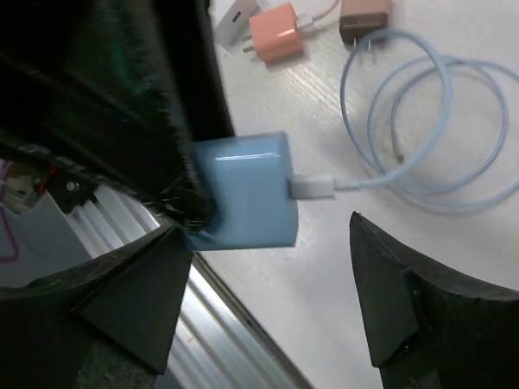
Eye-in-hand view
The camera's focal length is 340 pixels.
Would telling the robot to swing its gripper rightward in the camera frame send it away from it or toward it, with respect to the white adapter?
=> Away from it
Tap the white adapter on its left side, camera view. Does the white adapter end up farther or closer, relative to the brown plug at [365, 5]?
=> Closer
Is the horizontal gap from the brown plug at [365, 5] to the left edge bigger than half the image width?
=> Yes
